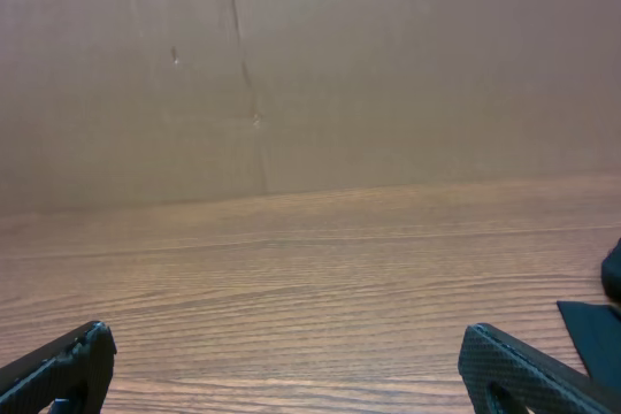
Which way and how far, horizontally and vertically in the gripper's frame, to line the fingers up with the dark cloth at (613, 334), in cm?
It's 26.3 cm to the right and 14.8 cm down.

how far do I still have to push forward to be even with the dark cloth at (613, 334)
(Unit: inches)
Around 6.3 in to go.

